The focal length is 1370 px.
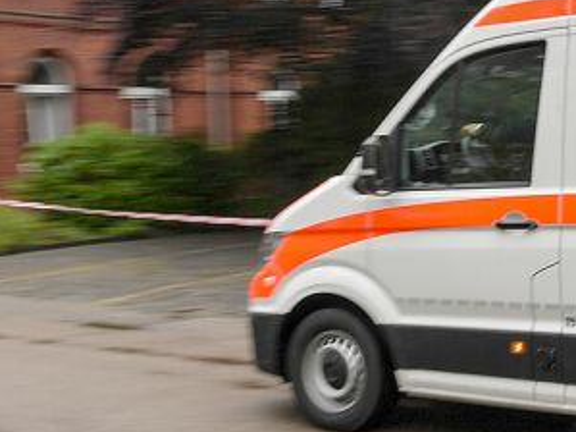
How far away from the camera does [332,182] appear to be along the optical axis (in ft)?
24.7

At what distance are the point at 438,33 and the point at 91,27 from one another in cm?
575

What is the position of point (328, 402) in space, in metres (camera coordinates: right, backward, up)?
(0.23, -7.49, -0.99)

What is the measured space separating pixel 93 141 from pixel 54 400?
11.3 metres

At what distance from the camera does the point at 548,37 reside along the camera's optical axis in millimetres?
6562

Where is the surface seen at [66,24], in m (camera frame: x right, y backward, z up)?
(-3.89, -24.95, 3.43)

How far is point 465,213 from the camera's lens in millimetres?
6824

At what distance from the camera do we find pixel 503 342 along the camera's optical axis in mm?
6681

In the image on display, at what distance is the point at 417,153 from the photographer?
706 cm

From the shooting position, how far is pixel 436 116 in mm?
6999

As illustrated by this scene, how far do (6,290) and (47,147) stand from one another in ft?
18.0

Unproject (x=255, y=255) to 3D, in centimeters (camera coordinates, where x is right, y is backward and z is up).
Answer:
(-37, -1697, -47)

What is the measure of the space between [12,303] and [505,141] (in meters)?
7.93

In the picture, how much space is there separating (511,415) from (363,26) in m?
9.01

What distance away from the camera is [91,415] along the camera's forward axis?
821 cm

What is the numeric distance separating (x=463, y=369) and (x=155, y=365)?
3.62 m

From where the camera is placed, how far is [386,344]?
23.7 feet

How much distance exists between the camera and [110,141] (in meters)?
19.8
